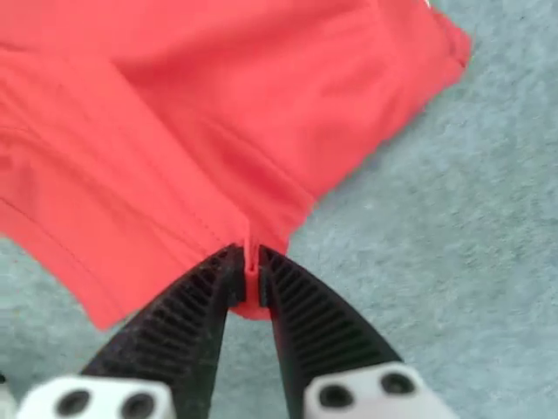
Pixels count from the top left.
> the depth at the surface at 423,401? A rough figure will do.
Roughly 0.07 m from the viewpoint.
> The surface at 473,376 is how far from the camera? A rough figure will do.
Around 0.29 m.
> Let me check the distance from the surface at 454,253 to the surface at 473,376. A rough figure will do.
approx 0.11 m
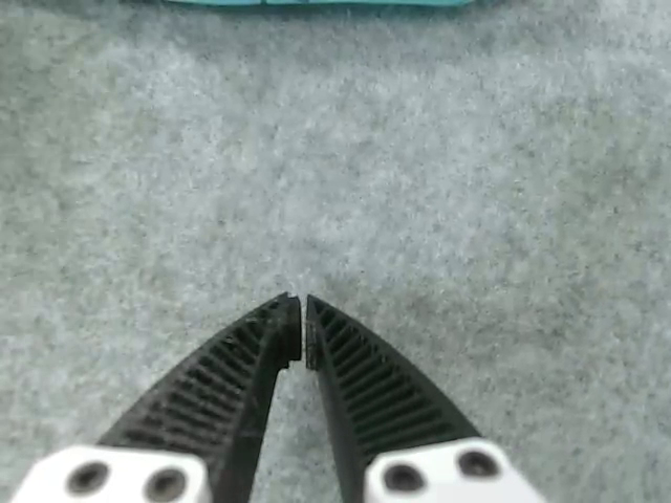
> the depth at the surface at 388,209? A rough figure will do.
Roughly 0.14 m from the viewpoint.
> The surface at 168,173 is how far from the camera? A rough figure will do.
Around 0.14 m.
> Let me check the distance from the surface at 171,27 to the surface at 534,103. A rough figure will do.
approx 0.11 m
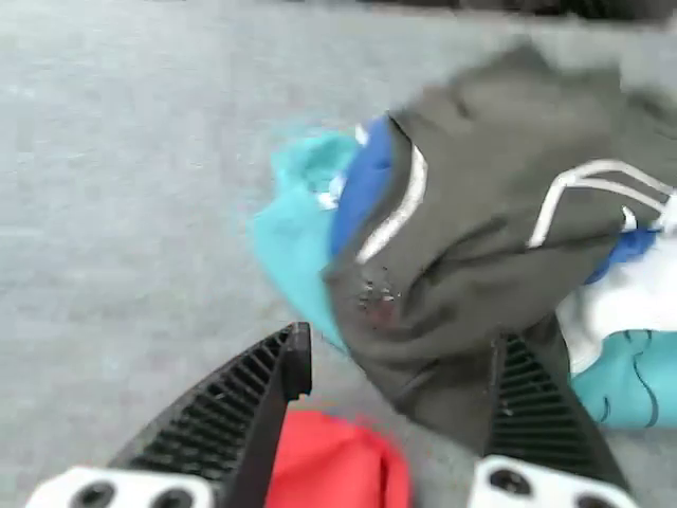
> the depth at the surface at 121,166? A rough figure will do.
Roughly 0.33 m from the viewpoint.
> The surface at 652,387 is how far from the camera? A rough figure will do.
Around 0.25 m.
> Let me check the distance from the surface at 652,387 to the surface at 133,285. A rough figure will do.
approx 0.30 m
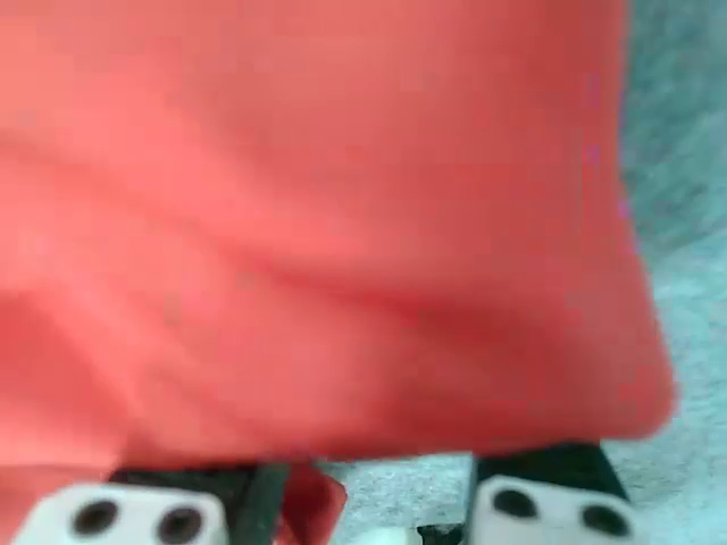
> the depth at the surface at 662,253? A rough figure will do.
Roughly 0.10 m from the viewpoint.
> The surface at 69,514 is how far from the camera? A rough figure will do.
Around 0.07 m.
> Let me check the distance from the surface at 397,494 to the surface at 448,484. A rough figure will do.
approx 0.02 m
